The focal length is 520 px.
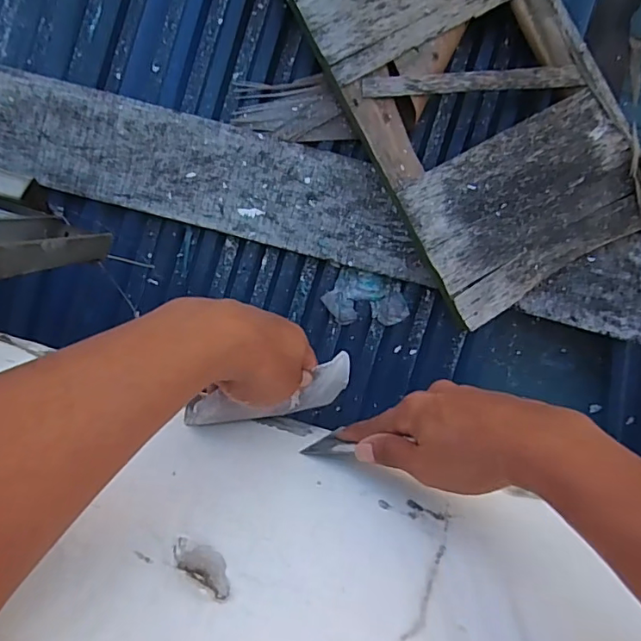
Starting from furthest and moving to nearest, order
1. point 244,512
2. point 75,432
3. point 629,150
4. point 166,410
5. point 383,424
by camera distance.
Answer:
1. point 629,150
2. point 383,424
3. point 244,512
4. point 166,410
5. point 75,432

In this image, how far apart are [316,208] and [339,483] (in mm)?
650

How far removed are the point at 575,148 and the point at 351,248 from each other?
0.42 metres

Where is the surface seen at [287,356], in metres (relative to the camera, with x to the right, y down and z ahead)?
(-0.021, 0.022, 0.331)

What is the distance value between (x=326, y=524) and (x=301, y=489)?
0.04 m

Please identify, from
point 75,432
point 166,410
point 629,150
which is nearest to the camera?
point 75,432

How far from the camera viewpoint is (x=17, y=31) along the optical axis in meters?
0.95

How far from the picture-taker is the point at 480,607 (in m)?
0.30

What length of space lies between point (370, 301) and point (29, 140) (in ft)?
2.31

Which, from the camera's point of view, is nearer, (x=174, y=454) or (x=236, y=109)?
(x=174, y=454)

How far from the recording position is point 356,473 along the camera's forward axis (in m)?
0.41

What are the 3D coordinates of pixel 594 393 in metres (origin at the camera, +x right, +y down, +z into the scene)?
(0.535, 0.140, 1.038)

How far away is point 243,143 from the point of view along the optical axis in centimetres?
94.0

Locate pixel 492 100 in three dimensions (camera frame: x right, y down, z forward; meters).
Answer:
(0.331, -0.426, 0.987)

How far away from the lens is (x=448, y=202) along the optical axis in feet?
2.97

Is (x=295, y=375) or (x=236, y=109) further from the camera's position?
(x=236, y=109)

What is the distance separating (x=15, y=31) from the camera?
94.5cm

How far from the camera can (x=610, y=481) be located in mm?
269

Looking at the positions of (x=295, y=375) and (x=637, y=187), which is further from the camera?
(x=637, y=187)

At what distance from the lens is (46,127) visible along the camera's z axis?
3.024 ft

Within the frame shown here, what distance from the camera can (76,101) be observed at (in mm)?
914

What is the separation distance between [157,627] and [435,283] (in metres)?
0.81

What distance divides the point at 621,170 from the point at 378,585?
2.883 ft
